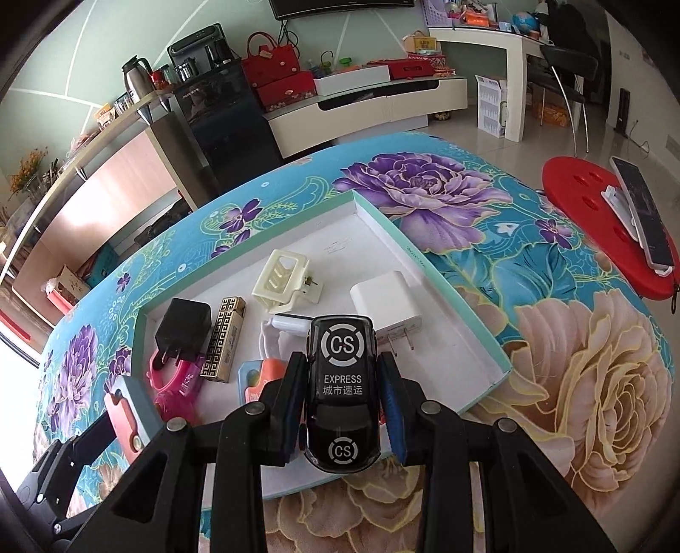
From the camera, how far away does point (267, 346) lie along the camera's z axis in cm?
18.1

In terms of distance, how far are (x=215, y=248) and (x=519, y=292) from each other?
0.341 m

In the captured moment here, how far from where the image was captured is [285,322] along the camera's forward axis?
0.584ft

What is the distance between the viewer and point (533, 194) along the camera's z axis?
0.784ft

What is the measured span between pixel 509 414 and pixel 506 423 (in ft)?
0.309

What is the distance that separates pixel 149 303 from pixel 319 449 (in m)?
0.274

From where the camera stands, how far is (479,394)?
0.147 metres

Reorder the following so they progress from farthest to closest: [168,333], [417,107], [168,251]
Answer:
[417,107]
[168,251]
[168,333]

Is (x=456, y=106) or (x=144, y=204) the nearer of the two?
(x=144, y=204)

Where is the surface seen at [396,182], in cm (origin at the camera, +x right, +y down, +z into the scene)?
(7.1, -13.6, 29.7)

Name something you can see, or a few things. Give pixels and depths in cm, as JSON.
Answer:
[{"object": "white charger", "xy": [387, 304], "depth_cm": 17.4}, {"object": "black toy car", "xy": [342, 396], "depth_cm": 9.4}]

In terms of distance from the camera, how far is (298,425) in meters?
0.086

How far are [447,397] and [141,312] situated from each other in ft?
1.067

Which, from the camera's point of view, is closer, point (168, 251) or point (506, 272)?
point (506, 272)

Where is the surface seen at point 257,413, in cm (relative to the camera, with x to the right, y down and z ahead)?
(-2.6, 3.9, 7.5)

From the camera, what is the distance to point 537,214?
8.54 inches

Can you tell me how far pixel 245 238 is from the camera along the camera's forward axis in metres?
0.307

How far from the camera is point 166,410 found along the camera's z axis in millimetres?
148
